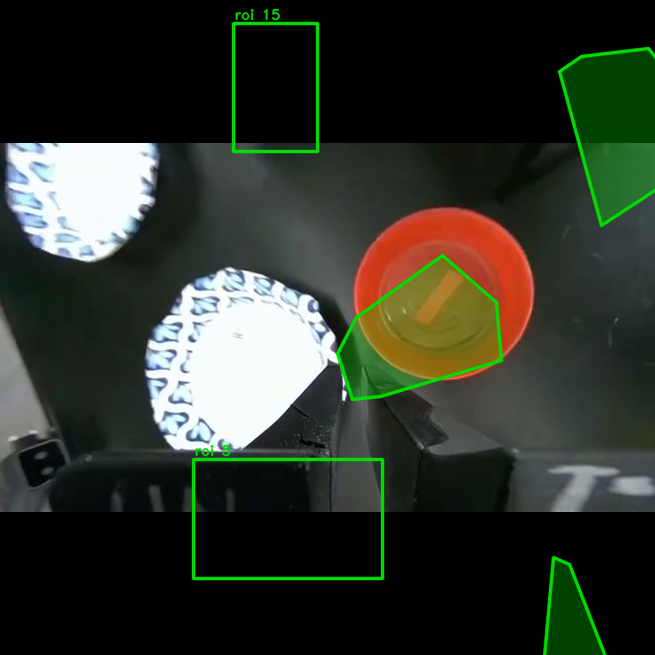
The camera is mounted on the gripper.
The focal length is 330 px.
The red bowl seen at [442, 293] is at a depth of 26.5 cm.
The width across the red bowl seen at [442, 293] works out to 11.9 cm.
